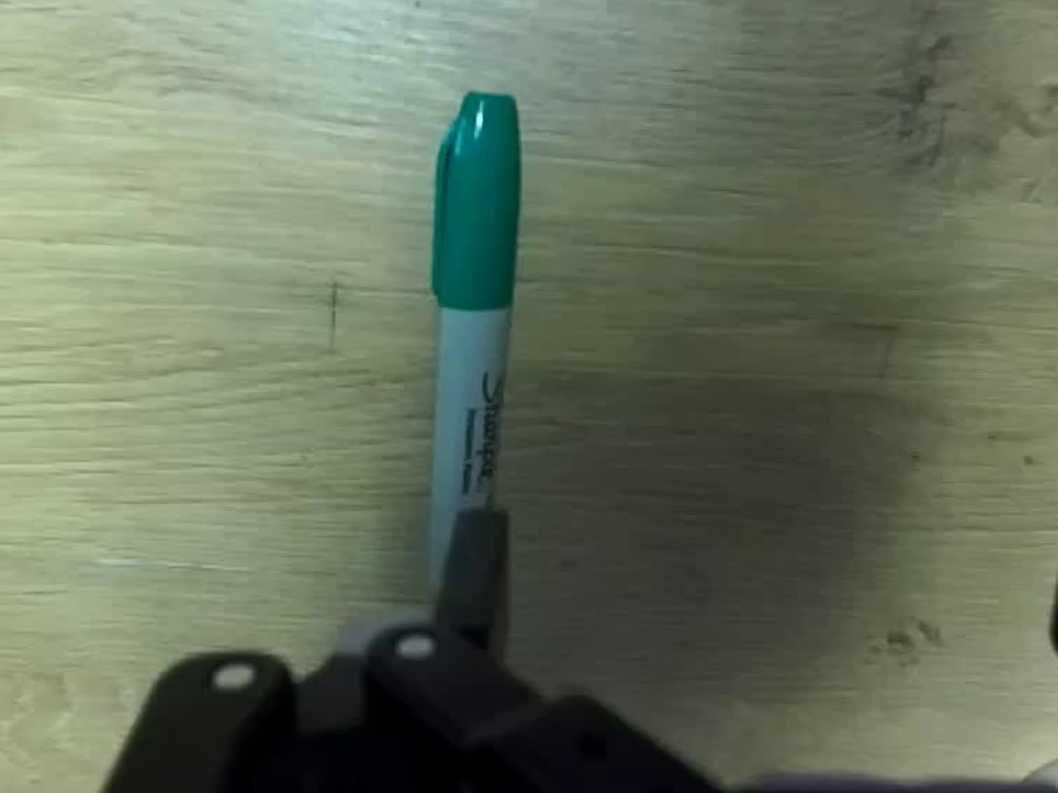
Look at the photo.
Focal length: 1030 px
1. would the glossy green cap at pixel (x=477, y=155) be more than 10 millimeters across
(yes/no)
Yes
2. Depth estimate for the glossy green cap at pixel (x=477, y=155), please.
Measured from the camera, the glossy green cap at pixel (x=477, y=155) is 244 millimeters away.
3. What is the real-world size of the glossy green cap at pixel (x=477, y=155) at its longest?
The estimate for the length of the glossy green cap at pixel (x=477, y=155) is 52 millimeters.
